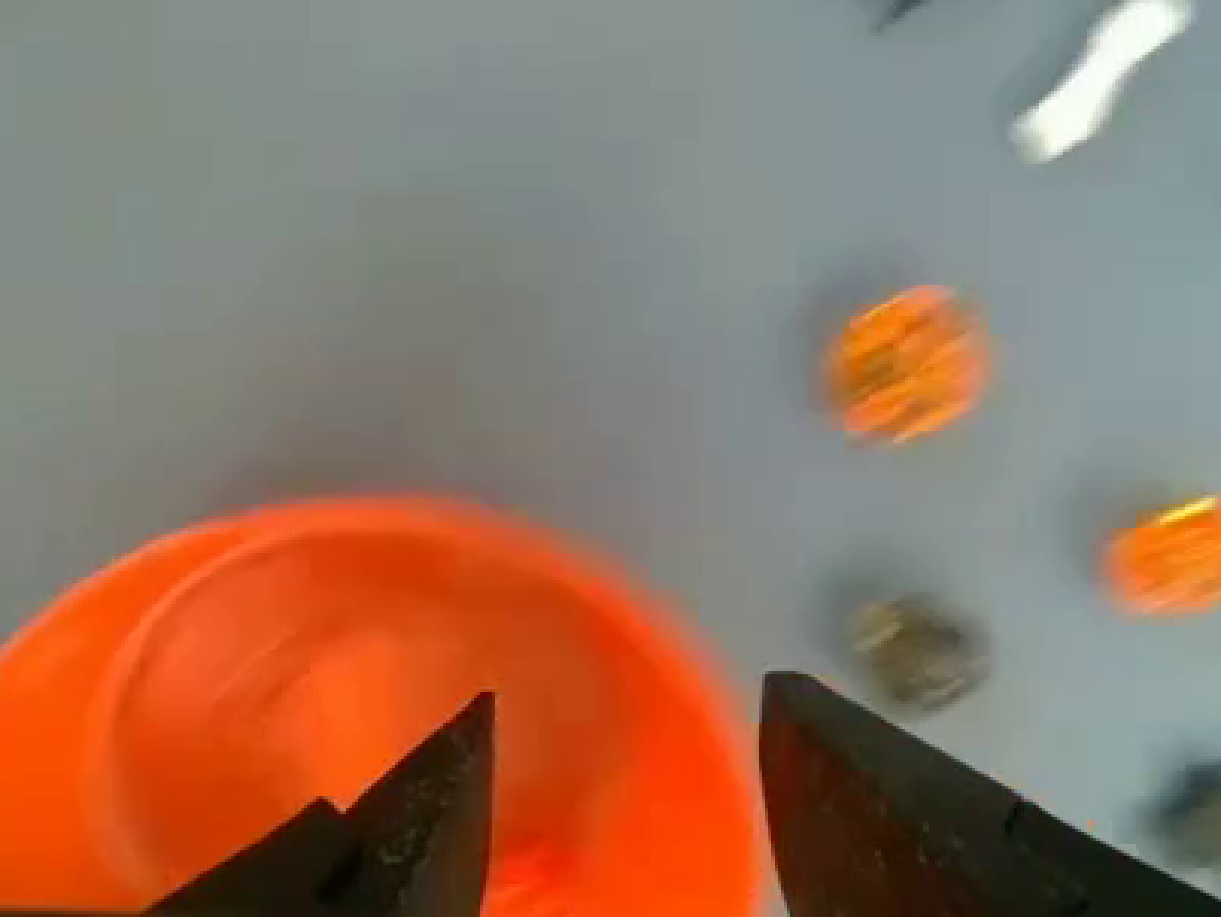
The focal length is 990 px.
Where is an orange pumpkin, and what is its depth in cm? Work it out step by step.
Pixel: (906, 362)
Edges: (837, 402), (975, 333)
Span in pixels = sqrt((975 - 837)^2 + (402 - 333)^2) = 154 px
Actual span: about 2.6 cm
Distance = focal length * actual span / span in pixels = 990 * 2.6 / 154 = 16.7 cm
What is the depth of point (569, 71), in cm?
14.8
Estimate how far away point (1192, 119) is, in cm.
16.3
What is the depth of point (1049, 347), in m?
0.171
